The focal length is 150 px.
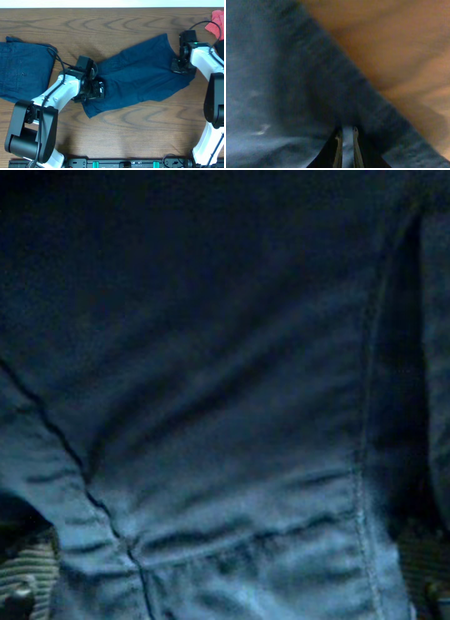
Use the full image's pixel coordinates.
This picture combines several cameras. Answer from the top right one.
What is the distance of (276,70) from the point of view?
8.5 centimetres

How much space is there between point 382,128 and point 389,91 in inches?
0.90

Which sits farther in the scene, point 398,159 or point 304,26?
point 398,159

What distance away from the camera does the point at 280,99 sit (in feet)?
0.298

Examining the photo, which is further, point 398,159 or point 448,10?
point 398,159

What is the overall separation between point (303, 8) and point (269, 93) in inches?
1.98

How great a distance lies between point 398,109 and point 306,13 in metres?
0.075

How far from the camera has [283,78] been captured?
0.284ft

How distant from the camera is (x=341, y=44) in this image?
0.080m

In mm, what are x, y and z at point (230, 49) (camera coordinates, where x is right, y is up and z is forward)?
(-56, 18, 82)

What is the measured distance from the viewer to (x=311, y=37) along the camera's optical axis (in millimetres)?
78

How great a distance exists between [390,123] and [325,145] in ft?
0.140

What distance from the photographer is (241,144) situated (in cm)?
10.2

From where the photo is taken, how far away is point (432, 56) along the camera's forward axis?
0.081m

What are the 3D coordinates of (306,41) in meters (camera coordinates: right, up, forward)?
(-0.016, 0.022, 0.079)

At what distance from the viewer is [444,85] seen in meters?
0.086
